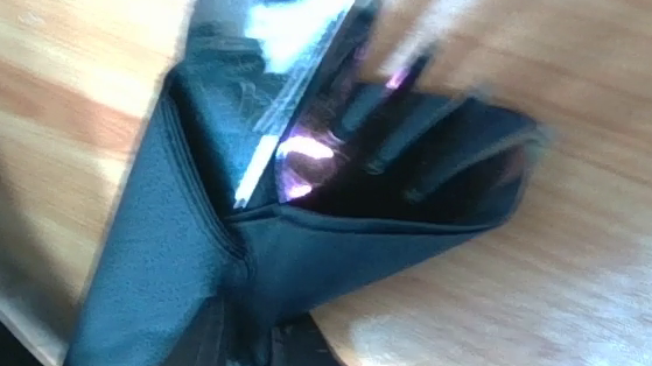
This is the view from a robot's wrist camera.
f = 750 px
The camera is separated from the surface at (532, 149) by 10 cm.
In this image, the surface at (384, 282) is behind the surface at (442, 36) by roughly 3 cm.
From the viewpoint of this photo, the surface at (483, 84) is 10 cm away.
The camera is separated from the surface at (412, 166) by 11 cm.
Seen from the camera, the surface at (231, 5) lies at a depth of 11 cm.
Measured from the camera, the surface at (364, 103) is 11 cm away.
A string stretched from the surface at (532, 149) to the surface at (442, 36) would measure 2 cm.
